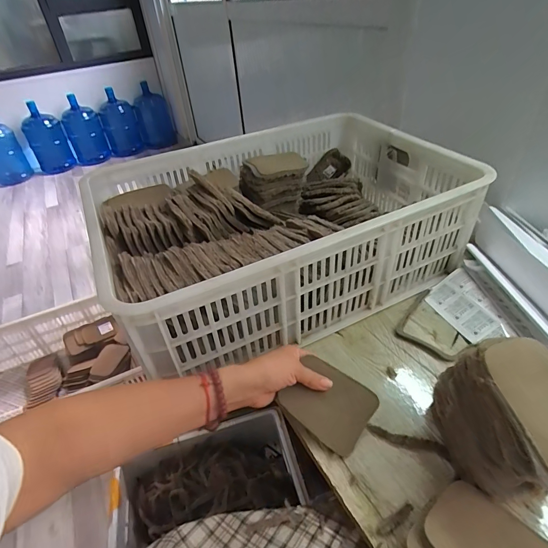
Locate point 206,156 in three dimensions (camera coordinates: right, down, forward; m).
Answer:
(-0.143, -0.249, 0.750)

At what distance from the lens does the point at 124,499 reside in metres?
0.789

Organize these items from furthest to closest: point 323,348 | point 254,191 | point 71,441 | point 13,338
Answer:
point 13,338, point 254,191, point 323,348, point 71,441

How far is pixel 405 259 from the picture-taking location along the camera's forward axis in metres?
0.579

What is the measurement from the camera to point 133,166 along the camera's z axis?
0.701m

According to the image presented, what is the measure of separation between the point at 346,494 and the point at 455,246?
0.445 m

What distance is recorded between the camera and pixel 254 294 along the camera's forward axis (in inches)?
19.08

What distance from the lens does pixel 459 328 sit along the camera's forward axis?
57.8 centimetres

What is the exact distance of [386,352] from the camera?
0.553m

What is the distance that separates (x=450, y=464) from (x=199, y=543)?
0.307m

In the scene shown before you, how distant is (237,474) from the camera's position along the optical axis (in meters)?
0.725

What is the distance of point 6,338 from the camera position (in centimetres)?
126.7

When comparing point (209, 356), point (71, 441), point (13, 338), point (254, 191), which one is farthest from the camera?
point (13, 338)

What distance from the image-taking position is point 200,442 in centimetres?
87.2

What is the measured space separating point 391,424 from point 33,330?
132.4cm

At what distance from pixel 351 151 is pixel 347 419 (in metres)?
0.665

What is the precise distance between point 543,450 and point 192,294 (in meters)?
0.357

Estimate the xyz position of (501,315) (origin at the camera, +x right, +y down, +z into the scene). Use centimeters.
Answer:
(36.2, 6.6, 56.6)

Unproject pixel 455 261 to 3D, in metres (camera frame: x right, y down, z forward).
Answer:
(0.337, -0.024, 0.657)

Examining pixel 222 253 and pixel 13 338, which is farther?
pixel 13 338

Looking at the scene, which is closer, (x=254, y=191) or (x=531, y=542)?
(x=531, y=542)

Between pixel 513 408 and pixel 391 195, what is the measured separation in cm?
57.6
